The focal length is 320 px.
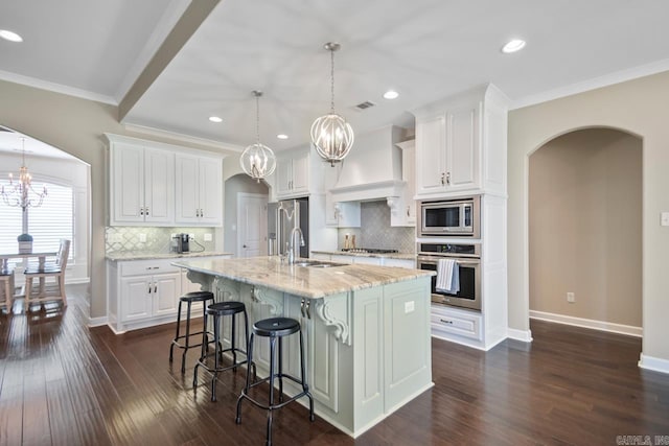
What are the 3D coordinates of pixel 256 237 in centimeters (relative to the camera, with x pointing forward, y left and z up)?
(755, 184, -35)

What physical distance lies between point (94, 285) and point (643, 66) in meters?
6.67

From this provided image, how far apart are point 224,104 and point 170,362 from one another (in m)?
2.87

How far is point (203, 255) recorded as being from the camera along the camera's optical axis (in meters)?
4.75

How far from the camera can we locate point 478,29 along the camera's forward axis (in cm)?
239

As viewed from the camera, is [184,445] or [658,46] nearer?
[184,445]

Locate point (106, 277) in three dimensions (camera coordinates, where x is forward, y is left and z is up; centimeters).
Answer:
(438, 314, -75)

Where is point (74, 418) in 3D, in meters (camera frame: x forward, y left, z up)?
(2.20, 1.79, -1.35)

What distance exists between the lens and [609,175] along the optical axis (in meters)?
3.93

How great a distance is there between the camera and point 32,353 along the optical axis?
3.34m

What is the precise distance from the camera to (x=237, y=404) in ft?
7.24

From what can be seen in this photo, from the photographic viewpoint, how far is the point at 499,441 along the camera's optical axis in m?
1.95

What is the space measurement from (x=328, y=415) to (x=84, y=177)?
27.8ft

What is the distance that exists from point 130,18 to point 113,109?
6.89ft

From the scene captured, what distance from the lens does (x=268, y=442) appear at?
1902 millimetres

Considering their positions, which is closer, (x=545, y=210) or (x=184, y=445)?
(x=184, y=445)

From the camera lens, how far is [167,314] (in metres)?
4.41

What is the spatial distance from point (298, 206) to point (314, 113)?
6.15 ft

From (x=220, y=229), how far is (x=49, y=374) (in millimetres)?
3025

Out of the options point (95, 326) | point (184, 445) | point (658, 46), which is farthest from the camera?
point (95, 326)

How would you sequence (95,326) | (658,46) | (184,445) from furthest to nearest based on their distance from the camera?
1. (95,326)
2. (658,46)
3. (184,445)

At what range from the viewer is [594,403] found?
7.72 ft

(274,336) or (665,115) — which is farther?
(665,115)
